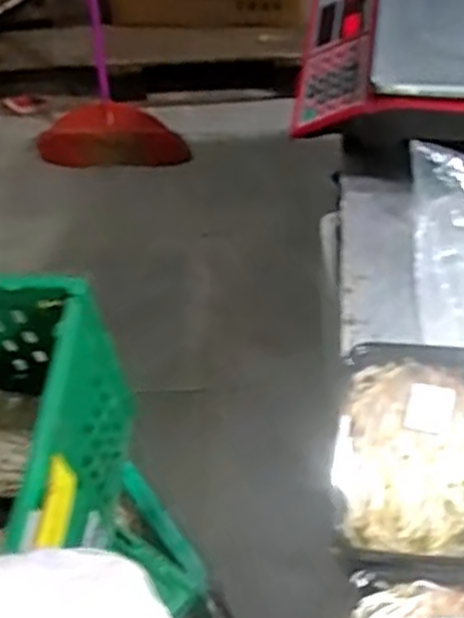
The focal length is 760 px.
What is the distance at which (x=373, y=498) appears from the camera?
22.31 inches

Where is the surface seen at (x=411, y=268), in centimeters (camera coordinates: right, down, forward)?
(18.3, -4.1, 76.6)

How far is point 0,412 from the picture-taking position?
0.74 m

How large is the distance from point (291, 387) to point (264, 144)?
659 millimetres

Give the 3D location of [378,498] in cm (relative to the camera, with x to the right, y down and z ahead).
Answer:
(11.1, 14.4, 56.4)

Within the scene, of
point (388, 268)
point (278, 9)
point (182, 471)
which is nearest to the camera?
point (388, 268)

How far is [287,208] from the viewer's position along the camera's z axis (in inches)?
74.07

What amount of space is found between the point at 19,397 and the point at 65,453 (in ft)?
0.61

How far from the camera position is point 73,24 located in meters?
2.49

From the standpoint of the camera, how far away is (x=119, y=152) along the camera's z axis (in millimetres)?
2134

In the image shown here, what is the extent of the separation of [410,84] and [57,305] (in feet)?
1.42

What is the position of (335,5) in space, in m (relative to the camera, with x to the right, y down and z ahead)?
(0.131, -0.381, 0.963)

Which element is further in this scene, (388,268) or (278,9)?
(278,9)

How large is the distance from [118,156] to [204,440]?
870 millimetres

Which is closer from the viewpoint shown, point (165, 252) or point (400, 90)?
point (400, 90)

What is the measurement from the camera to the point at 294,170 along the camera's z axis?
189.1 centimetres

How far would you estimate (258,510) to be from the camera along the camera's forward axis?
1.58 metres

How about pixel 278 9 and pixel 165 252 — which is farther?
pixel 278 9

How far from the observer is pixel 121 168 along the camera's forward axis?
2093 mm

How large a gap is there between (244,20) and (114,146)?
0.58m

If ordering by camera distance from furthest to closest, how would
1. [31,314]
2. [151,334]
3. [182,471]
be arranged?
[151,334]
[182,471]
[31,314]

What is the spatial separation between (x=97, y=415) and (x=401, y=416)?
10.14 inches

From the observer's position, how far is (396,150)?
846 millimetres
